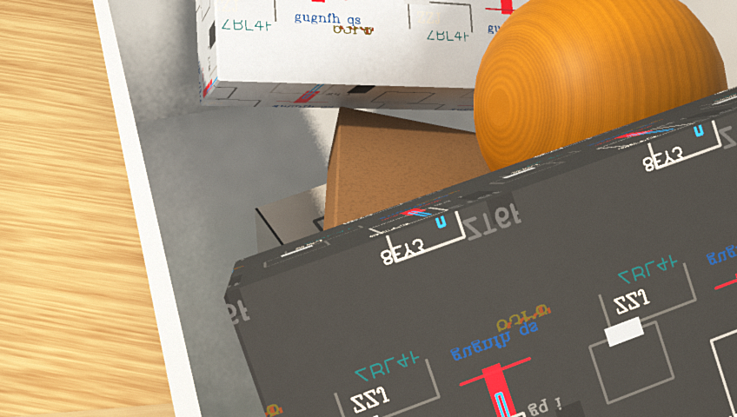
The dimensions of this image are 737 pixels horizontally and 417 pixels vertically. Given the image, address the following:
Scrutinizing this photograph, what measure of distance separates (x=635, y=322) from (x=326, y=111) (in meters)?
0.31

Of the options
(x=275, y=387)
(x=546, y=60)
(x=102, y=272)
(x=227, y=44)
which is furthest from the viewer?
(x=102, y=272)

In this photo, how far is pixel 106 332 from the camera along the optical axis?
0.34 meters

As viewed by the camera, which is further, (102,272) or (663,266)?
(102,272)

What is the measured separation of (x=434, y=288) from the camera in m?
0.16

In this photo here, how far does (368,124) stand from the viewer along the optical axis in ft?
1.14

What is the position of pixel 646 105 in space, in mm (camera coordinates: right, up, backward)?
(79, 29, -242)

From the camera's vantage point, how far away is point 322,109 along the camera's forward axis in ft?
1.49

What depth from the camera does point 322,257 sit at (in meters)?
0.16

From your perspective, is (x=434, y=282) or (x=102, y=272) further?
(x=102, y=272)

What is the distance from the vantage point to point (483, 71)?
0.28m

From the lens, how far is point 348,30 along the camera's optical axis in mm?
325

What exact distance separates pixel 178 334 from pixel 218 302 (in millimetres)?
164

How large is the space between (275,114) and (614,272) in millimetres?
307

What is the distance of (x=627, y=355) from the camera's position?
166mm

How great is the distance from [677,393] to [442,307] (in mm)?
51

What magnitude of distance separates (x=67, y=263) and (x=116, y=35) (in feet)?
0.37

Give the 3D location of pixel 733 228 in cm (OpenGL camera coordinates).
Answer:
(7.2, -0.4, -16.8)

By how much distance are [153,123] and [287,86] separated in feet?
0.47

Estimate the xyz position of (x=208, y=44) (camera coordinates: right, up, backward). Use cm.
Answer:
(-6.1, 6.2, -32.2)

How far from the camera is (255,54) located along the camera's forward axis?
12.23 inches

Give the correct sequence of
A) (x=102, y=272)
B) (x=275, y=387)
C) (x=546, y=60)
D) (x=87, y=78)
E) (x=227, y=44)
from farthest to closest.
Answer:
(x=87, y=78), (x=102, y=272), (x=227, y=44), (x=546, y=60), (x=275, y=387)

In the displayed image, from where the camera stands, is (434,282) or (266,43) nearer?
(434,282)
